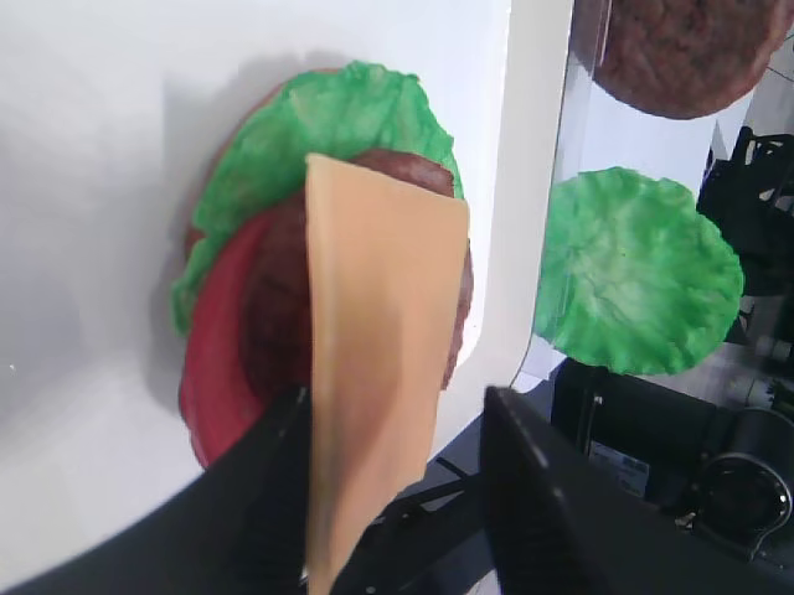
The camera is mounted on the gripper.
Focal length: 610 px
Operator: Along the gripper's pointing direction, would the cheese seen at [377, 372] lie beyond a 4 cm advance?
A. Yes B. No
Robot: B. No
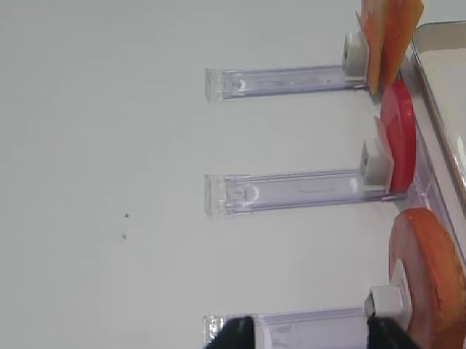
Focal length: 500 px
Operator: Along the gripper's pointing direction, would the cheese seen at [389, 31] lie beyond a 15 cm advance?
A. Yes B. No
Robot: A. Yes
